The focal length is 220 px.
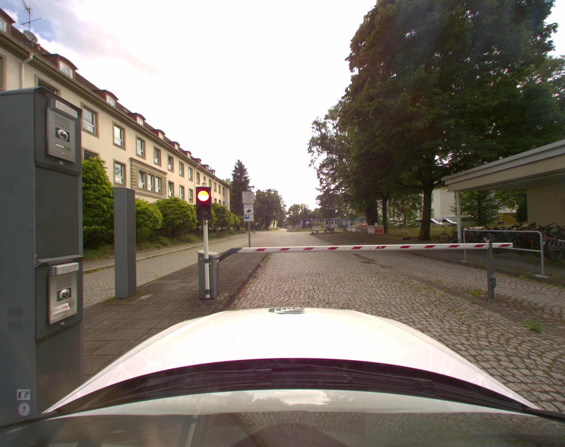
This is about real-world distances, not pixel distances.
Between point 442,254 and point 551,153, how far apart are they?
476 cm

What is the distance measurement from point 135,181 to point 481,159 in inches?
1147

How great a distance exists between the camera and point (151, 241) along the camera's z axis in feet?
67.2

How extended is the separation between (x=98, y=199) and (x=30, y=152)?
12.5 m

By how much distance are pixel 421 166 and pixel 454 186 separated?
2.43 metres

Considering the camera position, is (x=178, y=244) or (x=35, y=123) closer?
(x=35, y=123)

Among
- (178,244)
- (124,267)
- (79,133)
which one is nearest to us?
(79,133)

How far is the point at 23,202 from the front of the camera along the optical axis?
1.32m

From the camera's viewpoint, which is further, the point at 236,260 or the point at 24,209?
the point at 236,260

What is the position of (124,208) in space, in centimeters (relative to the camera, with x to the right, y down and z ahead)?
(-881, -84, 1237)

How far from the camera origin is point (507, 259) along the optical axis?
7.94 metres

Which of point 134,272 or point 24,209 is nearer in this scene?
point 24,209

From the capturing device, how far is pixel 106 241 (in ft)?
56.3

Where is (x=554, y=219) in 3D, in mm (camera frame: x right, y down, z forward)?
(13058, -171, 10507)

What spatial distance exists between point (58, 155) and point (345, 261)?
32.2 ft

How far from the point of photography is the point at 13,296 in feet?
20.2

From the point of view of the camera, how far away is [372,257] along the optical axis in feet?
37.5

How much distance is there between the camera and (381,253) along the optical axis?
1245 centimetres

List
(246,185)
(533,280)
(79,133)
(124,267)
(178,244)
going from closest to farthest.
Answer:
(79,133)
(533,280)
(124,267)
(178,244)
(246,185)

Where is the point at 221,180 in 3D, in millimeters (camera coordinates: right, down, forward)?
(-13507, -9416, 49275)

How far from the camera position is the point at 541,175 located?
26.2ft

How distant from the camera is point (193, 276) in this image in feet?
20.5

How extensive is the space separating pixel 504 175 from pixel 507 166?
37 centimetres
